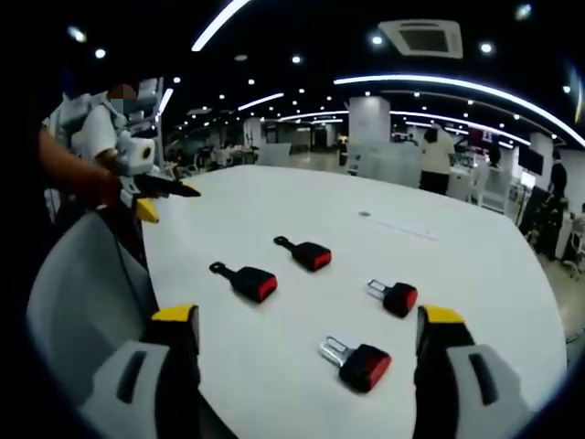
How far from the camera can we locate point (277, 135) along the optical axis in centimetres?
603.3

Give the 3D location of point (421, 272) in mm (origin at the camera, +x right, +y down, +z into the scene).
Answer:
(249, 99, 328)

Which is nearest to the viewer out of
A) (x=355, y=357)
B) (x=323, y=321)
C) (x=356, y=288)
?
(x=355, y=357)

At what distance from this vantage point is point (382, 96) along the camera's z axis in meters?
4.608

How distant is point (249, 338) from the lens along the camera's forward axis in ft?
0.723

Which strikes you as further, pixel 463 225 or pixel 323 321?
pixel 463 225

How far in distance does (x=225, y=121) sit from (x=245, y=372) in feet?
22.763

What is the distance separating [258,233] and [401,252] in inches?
14.23

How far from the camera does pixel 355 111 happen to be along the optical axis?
5045mm

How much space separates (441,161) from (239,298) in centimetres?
275.2

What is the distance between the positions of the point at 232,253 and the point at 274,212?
25.5 centimetres

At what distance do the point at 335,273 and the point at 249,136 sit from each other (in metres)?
6.610

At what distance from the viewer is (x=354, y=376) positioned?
15.1cm

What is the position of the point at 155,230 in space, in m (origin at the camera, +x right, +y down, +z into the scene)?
(-0.491, 0.024, 0.523)

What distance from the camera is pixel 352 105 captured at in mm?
5011

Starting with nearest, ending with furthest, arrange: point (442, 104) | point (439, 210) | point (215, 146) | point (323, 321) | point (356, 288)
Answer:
point (323, 321) → point (356, 288) → point (439, 210) → point (442, 104) → point (215, 146)

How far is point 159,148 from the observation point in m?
1.545

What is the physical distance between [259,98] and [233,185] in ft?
18.843

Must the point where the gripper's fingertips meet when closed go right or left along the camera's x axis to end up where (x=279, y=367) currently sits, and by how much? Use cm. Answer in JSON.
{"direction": "left", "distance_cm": 2.9}

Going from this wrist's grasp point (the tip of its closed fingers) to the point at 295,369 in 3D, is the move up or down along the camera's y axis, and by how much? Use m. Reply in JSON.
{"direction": "down", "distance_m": 0.110}

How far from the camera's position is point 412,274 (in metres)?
0.325

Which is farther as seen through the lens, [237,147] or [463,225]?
[237,147]

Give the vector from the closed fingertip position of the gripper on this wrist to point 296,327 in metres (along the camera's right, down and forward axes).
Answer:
(-0.009, 0.083, 0.115)

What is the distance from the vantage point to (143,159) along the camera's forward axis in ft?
0.811

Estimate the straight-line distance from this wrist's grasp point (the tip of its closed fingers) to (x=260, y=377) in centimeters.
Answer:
13.4

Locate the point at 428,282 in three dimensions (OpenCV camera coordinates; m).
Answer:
(0.246, 0.112, 0.298)
